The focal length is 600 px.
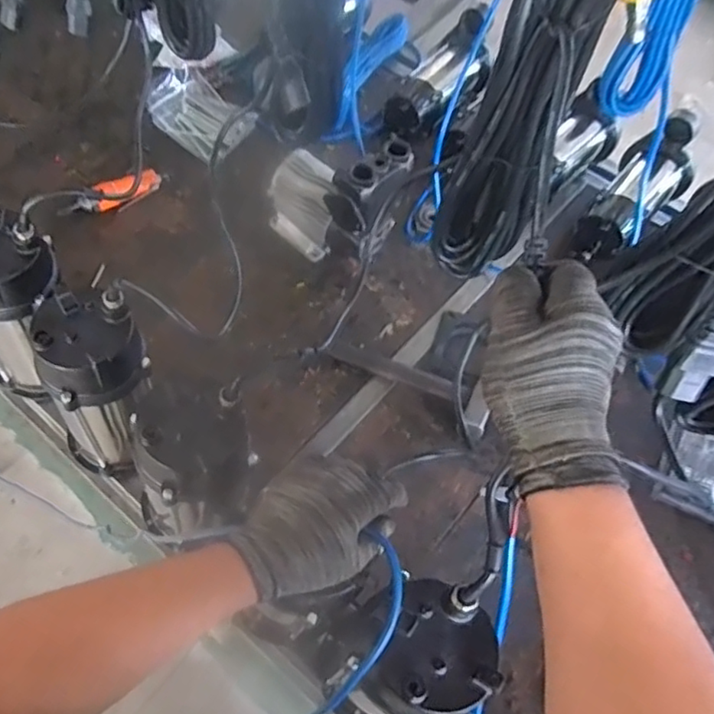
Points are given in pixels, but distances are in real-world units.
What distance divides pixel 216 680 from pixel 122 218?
1.068 meters

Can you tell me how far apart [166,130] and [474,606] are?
0.998 metres

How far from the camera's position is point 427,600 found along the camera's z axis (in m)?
0.531

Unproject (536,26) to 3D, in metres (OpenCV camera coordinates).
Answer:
(0.112, -0.216, 0.449)

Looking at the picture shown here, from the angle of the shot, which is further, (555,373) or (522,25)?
(522,25)

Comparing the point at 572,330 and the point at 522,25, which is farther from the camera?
the point at 522,25

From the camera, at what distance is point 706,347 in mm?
385

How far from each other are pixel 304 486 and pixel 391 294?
589 mm

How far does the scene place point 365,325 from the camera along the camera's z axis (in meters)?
0.993

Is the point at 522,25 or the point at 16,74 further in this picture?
the point at 16,74

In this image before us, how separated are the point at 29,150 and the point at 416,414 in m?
0.905

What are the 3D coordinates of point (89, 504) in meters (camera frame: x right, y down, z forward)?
(-0.686, 0.380, 1.400)

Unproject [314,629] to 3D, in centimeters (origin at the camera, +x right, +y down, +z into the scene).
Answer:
(-5.6, 34.2, 71.0)

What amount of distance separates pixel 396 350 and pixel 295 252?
245 millimetres

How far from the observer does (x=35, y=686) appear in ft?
1.153

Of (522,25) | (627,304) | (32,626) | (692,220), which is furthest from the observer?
(627,304)

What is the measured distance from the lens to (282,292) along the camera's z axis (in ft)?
3.212

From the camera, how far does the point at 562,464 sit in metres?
0.365

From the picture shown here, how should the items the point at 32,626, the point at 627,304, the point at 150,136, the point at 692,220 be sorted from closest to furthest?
the point at 32,626 → the point at 692,220 → the point at 627,304 → the point at 150,136

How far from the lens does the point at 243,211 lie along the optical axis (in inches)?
41.45

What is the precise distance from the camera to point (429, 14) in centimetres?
173.0

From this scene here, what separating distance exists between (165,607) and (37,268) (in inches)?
17.16

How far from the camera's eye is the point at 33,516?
1.397 meters
